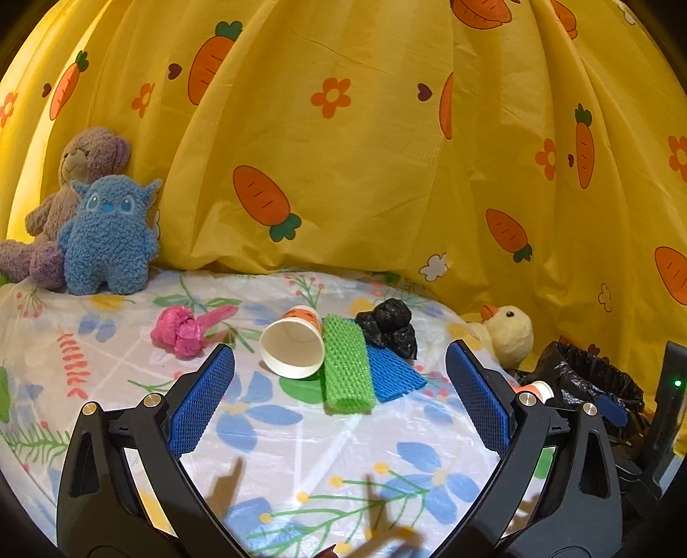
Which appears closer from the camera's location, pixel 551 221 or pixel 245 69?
pixel 245 69

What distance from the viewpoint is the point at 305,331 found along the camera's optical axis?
26.9 centimetres

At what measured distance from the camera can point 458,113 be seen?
1.443ft

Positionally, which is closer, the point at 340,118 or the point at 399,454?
the point at 399,454

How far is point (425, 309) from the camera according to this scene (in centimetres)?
48.8

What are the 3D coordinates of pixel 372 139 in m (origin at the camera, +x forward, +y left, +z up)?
(0.378, -0.051, 0.214)

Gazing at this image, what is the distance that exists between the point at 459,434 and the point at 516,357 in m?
0.329

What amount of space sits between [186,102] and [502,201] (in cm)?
67.8

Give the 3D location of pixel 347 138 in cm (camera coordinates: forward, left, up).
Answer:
(39.2, -1.2, 22.3)

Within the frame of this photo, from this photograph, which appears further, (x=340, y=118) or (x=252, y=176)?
(x=252, y=176)

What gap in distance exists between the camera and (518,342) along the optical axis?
440 mm

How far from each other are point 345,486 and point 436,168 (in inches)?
17.20

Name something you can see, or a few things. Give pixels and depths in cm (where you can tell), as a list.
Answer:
- purple bear (82, 159)
- yellow carrot-print curtain (344, 150): 40.1 cm
- black liner (588, 378)
- tipped paper cup (294, 348): 27.8 cm
- crumpled black bag (391, 326): 36.2 cm
- green foam net (347, 371)

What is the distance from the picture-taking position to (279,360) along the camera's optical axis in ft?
0.921

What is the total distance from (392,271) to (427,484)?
0.394 meters

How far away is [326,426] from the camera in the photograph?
0.726ft

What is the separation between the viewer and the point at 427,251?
46.2 cm

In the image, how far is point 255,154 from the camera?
1.371 ft
